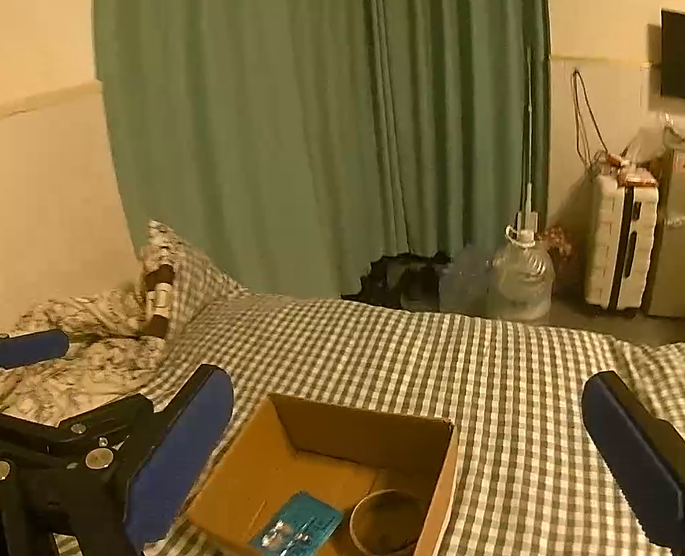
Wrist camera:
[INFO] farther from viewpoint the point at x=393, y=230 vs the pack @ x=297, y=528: The point at x=393, y=230.
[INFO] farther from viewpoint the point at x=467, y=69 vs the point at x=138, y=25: The point at x=467, y=69.
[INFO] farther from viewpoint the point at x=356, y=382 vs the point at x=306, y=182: The point at x=306, y=182.
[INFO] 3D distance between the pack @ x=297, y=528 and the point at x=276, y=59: 1.4 m.
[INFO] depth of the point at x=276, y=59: 1.3 m.
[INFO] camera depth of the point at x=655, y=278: 1.5 m.
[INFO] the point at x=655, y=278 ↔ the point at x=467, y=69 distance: 1.4 m.
